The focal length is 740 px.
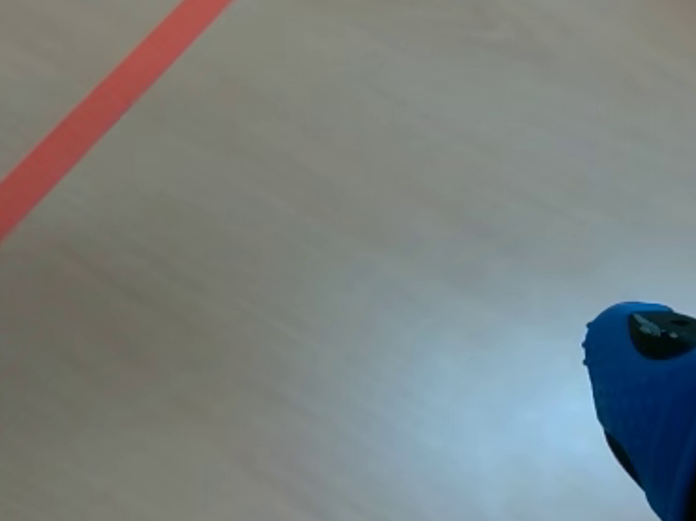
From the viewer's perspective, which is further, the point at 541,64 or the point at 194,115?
the point at 541,64

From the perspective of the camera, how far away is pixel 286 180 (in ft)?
1.10

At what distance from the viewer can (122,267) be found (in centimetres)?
30.9

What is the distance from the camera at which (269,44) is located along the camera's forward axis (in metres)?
0.37

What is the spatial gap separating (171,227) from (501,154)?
0.16m

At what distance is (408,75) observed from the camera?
14.68 inches

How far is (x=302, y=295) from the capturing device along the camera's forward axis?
311mm

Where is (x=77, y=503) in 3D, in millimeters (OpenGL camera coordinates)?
(-99, -89, -263)

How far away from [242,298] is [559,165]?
6.54 inches

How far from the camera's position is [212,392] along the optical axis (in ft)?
0.94

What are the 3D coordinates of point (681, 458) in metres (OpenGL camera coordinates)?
(0.041, -0.024, -0.087)

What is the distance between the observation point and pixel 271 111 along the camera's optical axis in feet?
1.16

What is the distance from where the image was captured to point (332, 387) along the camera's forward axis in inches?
11.56

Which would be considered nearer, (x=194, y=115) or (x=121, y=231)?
(x=121, y=231)

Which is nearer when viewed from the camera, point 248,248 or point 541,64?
point 248,248

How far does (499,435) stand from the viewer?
29.2cm

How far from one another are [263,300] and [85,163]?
0.339ft

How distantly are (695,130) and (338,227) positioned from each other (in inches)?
7.69

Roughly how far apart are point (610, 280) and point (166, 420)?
0.20 m

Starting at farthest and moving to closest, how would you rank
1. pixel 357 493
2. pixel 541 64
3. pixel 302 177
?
pixel 541 64, pixel 302 177, pixel 357 493

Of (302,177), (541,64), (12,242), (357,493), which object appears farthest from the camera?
(541,64)

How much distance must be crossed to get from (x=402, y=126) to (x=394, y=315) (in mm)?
100

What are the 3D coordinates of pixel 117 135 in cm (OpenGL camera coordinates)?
(-10.5, 5.6, -33.9)
